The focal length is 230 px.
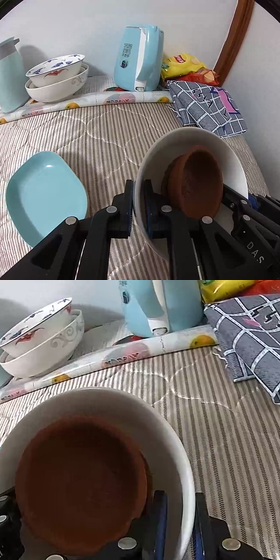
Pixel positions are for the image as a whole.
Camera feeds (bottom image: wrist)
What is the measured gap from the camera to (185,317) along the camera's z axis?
1.189 feet

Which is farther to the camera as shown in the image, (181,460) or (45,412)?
(45,412)

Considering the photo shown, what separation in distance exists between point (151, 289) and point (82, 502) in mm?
272

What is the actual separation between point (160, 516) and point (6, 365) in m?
0.41

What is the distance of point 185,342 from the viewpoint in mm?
342

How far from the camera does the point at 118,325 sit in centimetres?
49.1

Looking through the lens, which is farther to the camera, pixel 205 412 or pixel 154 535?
pixel 205 412

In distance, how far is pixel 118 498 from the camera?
0.384 ft

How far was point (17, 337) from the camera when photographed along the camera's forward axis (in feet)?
1.15

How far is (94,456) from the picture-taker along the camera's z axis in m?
0.12

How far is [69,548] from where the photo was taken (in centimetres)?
10.2

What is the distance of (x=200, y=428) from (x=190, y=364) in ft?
0.40

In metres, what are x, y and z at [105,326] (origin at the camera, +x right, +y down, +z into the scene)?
(-0.086, -0.215, 0.507)

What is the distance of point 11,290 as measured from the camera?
44.0 centimetres

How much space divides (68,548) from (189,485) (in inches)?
2.78

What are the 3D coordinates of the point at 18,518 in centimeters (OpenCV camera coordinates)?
(-6.6, 4.8, 10.3)

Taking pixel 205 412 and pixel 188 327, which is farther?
pixel 188 327

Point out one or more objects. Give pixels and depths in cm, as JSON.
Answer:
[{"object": "brown bowl", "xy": [82, 483], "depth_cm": 12.3}]
